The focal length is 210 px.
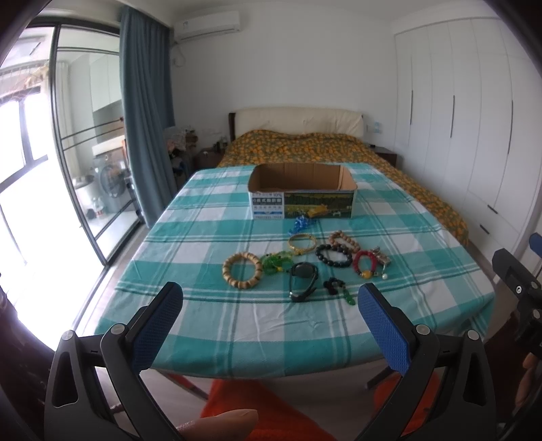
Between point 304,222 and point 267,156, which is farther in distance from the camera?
point 267,156

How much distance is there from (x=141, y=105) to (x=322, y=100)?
213.5cm

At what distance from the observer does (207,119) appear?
2.440m

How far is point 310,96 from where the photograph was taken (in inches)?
90.49

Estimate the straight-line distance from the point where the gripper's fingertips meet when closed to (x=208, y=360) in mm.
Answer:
218

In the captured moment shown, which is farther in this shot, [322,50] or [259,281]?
[322,50]

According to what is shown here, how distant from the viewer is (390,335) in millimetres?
71

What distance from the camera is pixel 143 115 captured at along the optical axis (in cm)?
146.3

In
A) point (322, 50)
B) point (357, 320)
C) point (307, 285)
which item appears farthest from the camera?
point (322, 50)

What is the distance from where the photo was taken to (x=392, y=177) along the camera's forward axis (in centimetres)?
152.5

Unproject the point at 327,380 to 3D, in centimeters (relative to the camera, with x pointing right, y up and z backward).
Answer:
(26.8, -72.1, -74.3)

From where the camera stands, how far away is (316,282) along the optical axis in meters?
0.371

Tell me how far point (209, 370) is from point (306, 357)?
5.58 inches

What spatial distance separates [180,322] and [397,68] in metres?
3.559

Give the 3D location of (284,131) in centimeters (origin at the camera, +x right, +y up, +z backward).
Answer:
(18.1, 112.2, -235.8)

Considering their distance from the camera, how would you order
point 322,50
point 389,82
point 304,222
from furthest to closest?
point 389,82 > point 322,50 > point 304,222

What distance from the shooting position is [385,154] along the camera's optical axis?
7.791ft

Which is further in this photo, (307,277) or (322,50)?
(322,50)

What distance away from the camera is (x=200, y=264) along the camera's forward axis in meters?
0.424

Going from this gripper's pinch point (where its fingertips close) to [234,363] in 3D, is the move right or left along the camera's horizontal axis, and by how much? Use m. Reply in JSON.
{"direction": "left", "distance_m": 0.048}

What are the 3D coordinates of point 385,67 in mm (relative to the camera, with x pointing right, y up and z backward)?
(1649, 2216, -1982)

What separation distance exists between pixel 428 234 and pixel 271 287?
45.1cm

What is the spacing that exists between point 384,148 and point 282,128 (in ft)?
5.005

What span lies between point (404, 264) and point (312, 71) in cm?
268.8

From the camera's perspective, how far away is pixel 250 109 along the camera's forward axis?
230.7 cm

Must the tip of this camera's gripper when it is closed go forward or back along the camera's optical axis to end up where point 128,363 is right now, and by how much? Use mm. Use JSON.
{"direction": "back", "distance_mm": 83}

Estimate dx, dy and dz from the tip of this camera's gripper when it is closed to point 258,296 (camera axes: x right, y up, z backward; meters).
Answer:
(-0.019, -0.091, -0.220)
